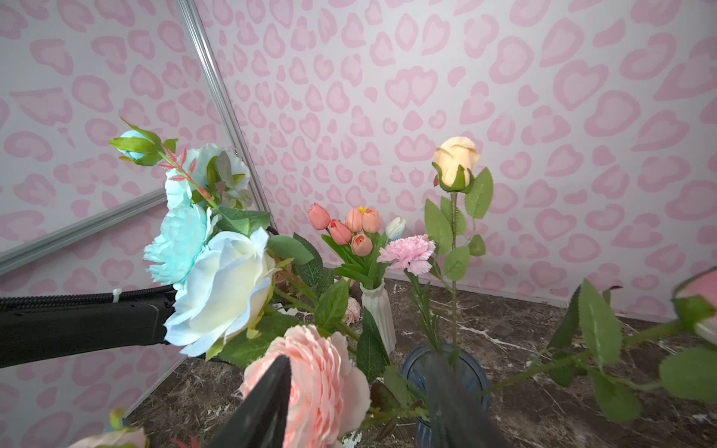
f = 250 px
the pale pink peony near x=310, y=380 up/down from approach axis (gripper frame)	down 1.8 in
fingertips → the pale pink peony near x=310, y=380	2.3 in
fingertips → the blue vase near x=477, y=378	10.8 in
